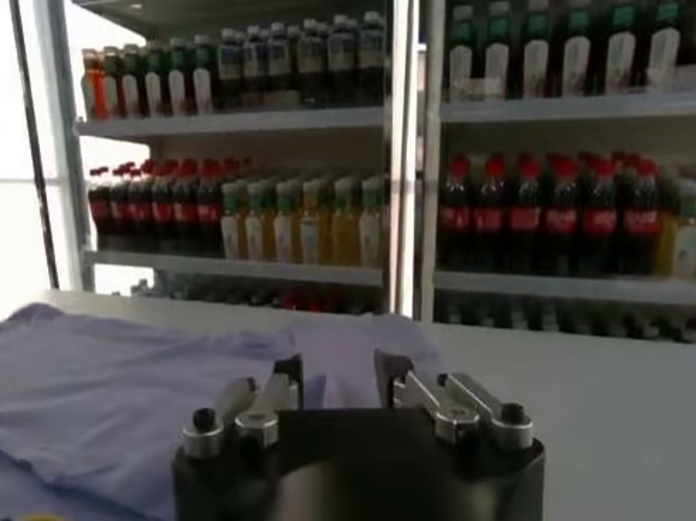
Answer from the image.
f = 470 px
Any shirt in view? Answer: yes
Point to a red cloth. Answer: not in frame
